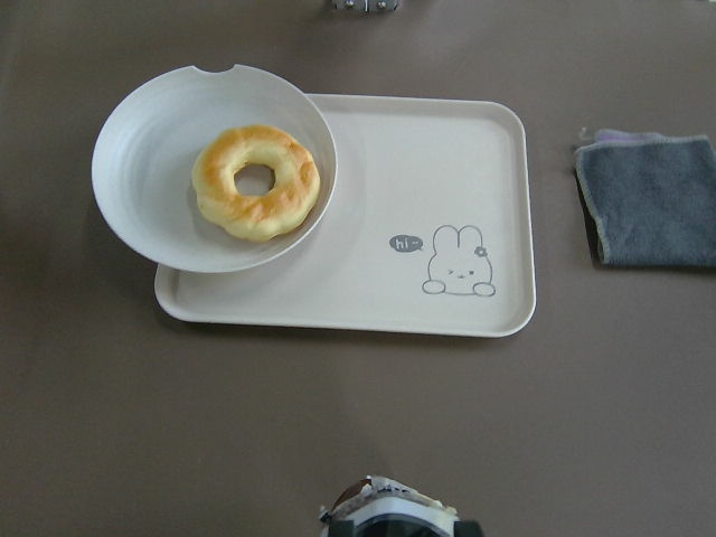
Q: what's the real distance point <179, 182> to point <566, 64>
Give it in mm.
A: 387
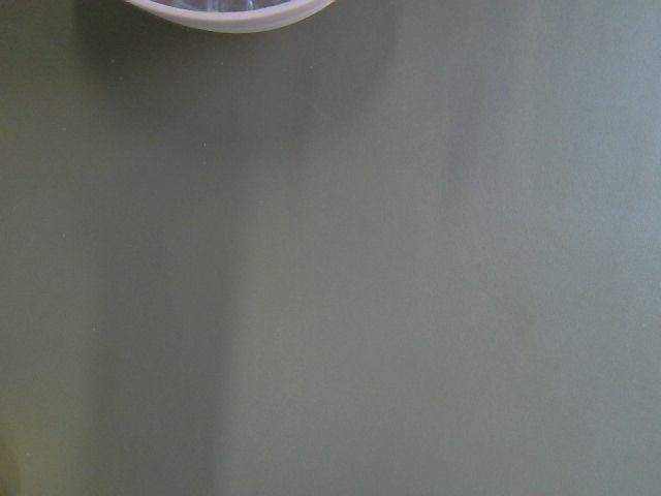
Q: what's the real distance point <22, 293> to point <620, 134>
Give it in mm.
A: 409
